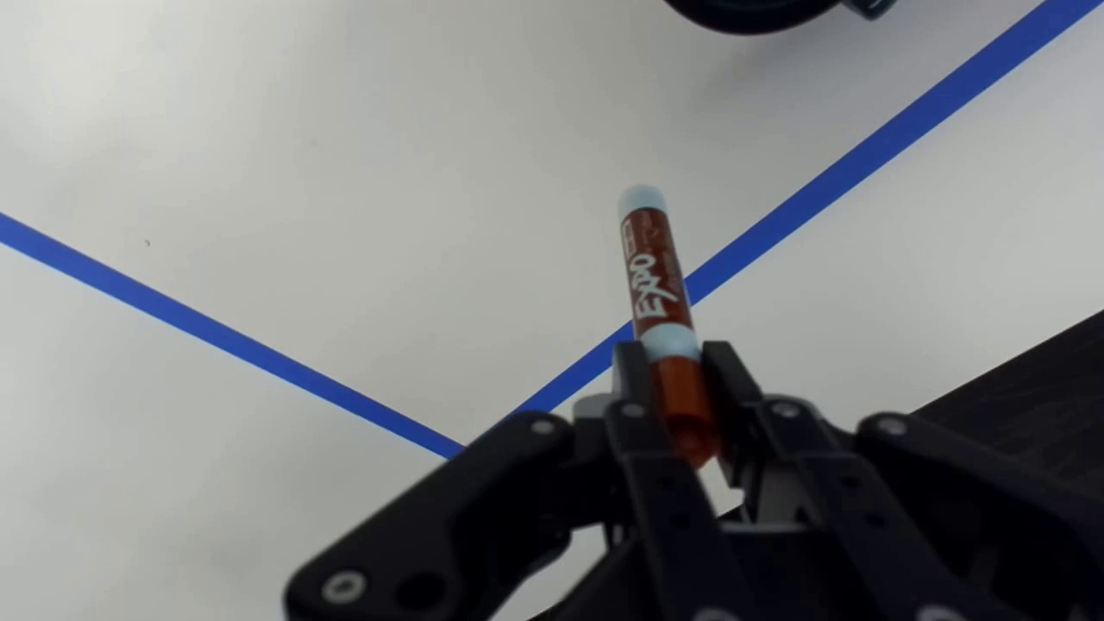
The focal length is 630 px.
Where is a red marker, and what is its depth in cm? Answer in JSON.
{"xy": [652, 267], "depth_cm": 19.6}
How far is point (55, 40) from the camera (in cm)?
31.6
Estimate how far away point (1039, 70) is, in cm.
34.5
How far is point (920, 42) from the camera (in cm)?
33.3
